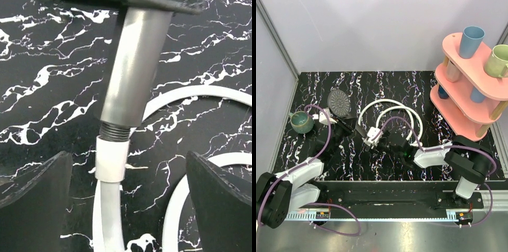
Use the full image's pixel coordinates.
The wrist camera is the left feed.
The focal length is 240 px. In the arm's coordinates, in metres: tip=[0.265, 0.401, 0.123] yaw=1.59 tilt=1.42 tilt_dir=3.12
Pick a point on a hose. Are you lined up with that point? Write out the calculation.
Hose: pixel (107, 227)
Spot straight below the gripper: (122, 163)
Error right in the image ≈ -0.005 m
Error up in the image ≈ -0.037 m
Image right, in the arm's axes = (cos(yaw), sin(yaw)) = (cos(1.59), sin(1.59)) = (-0.019, 1.000)
Image up, in the arm's axes = (-sin(yaw), cos(yaw)) = (-1.000, -0.019)
Move = error right * image right + error up * image up = -0.005 * (-0.019, 1.000) + (-0.037) * (-1.000, -0.019) = (0.037, -0.004) m
New position = tip + move = (0.265, 0.401) + (0.037, -0.004) = (0.302, 0.397) m
Length of the move = sqrt(0.037^2 + (-0.004)^2) = 0.037 m
Lined up (within 0.02 m)? 0.037 >= 0.02, so no
